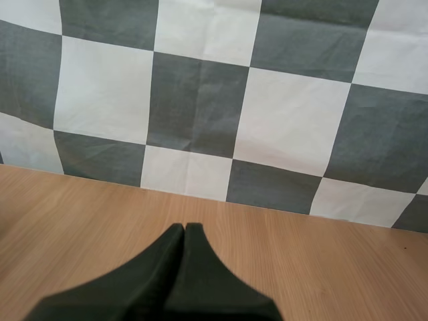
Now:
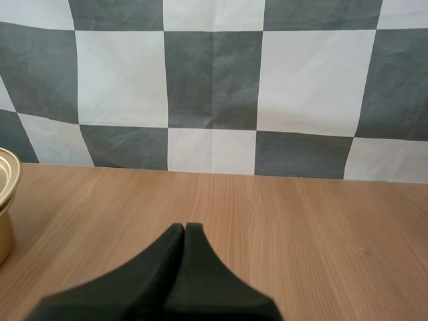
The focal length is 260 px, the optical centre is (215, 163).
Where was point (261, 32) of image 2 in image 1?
[248, 68]
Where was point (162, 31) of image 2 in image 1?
[152, 51]
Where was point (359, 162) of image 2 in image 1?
[325, 201]
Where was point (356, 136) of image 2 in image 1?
[324, 176]
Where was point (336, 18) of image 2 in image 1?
[318, 67]
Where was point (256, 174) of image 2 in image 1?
[227, 200]
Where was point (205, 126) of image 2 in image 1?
[183, 148]
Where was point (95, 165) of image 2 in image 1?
[65, 173]
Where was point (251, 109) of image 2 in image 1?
[230, 138]
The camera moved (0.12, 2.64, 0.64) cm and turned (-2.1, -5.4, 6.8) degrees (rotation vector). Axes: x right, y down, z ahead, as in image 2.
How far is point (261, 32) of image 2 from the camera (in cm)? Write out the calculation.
Match in image 1: (248, 68)
Lens distortion: small
Corrected for the turn = (248, 68) rotated by (2.1, 5.4, -6.8) degrees = (261, 51)
Parallax in y = 51 - 32 = 19 px
Pixels from centre = 51 - 163 = -112 px
Depth = (focal length * move down - pixels from centre * move ahead) / parallax = (260 * 2.64 - (-112) * 0.64) / 19 = (686.4 - (-71.68)) / 19 = 758.08 / 19 = 39.9 cm
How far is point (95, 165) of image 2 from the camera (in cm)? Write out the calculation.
Match in image 1: (65, 173)
Lens distortion: small
Corrected for the turn = (65, 173) rotated by (2.1, 5.4, -6.8) degrees = (98, 179)
Parallax in y = 179 - 165 = 14 px
Pixels from centre = 179 - 163 = 16 px
Depth = (focal length * move down - pixels from centre * move ahead) / parallax = (260 * 2.64 - 16 * 0.64) / 14 = (686.4 - 10.24) / 14 = 676.16 / 14 = 48.3 cm
